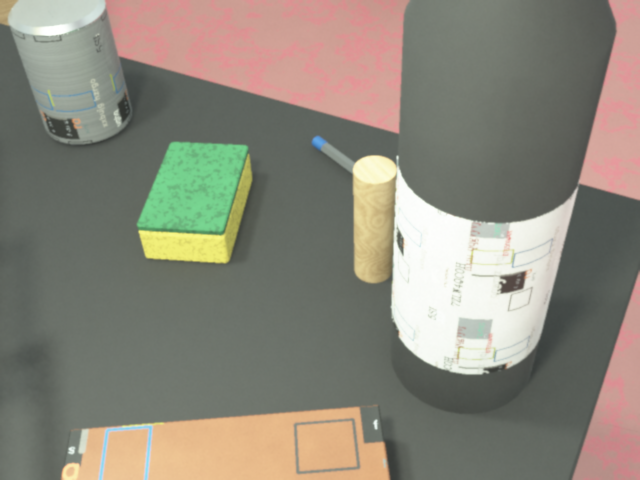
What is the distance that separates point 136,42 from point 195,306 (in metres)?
1.75

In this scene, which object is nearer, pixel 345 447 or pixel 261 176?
pixel 345 447

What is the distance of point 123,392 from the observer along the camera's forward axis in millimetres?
489

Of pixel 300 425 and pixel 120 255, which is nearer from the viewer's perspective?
pixel 300 425

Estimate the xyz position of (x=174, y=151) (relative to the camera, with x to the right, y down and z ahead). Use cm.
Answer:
(-11.0, -6.7, 60.1)

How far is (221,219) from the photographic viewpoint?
54.6 cm

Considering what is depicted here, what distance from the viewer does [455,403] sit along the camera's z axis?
462 millimetres

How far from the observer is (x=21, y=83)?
737mm

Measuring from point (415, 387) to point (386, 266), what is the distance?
96 millimetres

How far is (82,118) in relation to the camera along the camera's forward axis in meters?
0.64

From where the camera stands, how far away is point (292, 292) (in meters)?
0.54

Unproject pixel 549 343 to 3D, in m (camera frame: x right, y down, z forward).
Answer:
(0.145, 0.065, 0.503)

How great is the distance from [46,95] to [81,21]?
7.1 cm

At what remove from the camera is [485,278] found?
0.39 m

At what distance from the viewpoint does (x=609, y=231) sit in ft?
1.87

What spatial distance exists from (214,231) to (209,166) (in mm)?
69

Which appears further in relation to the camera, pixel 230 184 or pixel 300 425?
pixel 230 184
